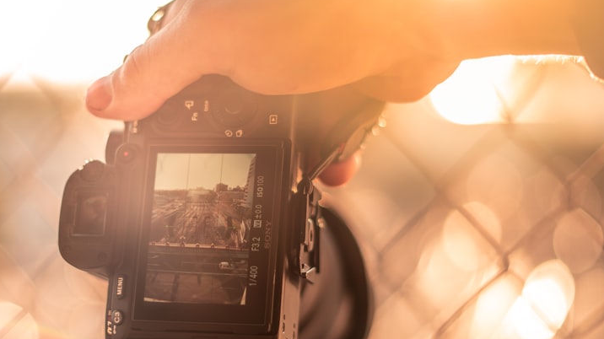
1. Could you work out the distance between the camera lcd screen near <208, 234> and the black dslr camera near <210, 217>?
0.7 cm.
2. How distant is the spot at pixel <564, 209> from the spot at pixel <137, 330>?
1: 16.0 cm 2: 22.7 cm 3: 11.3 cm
2: 22.7 cm
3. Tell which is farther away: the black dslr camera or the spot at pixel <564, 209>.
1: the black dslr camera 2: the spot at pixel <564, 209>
2: the spot at pixel <564, 209>
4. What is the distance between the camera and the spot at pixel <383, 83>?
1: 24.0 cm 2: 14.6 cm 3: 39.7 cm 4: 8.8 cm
3: 39.7 cm
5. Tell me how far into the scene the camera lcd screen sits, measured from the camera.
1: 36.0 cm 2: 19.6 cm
1: 36.0 cm
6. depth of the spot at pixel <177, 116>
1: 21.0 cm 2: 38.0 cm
2: 38.0 cm
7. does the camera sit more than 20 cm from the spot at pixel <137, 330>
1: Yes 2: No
1: Yes
